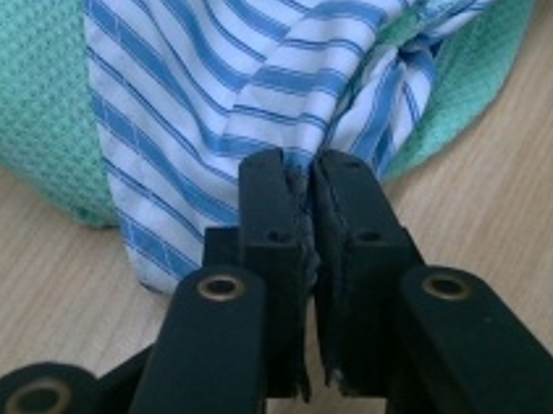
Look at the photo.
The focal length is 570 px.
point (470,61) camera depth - 134 mm
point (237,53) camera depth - 126 mm
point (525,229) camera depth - 128 mm
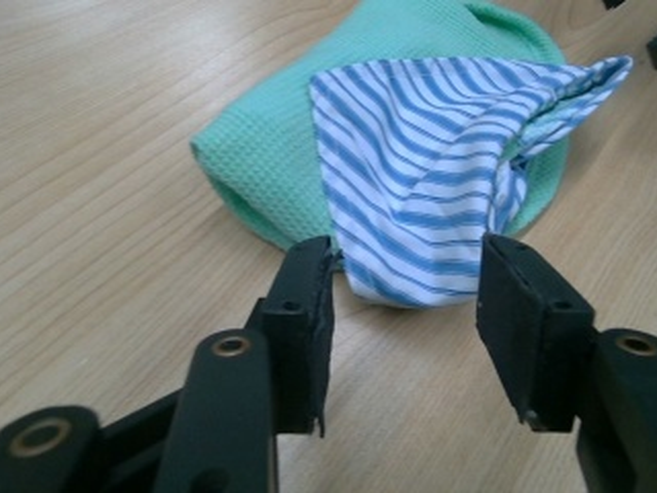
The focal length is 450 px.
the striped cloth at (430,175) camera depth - 160 mm
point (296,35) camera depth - 238 mm
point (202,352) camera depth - 69 mm
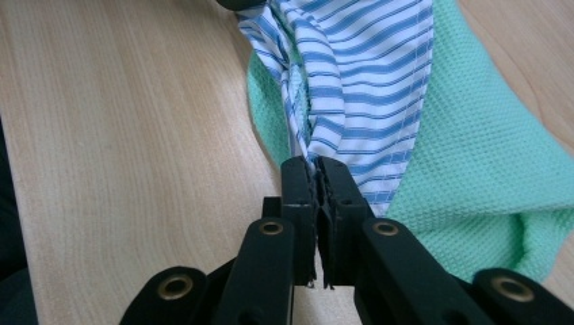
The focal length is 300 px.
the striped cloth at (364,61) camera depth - 131 mm
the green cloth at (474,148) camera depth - 113 mm
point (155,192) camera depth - 122 mm
